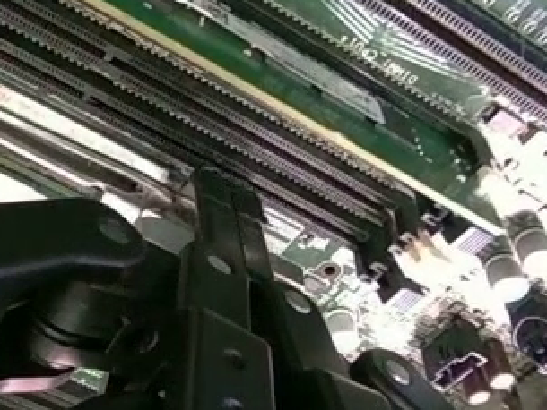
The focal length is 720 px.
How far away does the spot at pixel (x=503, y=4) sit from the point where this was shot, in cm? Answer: Somewhere near 14.1 centimeters.
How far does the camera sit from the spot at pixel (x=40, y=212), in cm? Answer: About 10.4 centimeters from the camera.
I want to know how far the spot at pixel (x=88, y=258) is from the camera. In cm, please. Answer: Looks like 10.0 centimeters.
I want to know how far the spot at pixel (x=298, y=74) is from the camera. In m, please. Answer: Around 0.125 meters.
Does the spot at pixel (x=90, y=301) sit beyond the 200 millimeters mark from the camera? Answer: nope
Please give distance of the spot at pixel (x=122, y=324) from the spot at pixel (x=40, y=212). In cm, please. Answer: The distance is about 2.1 centimeters.
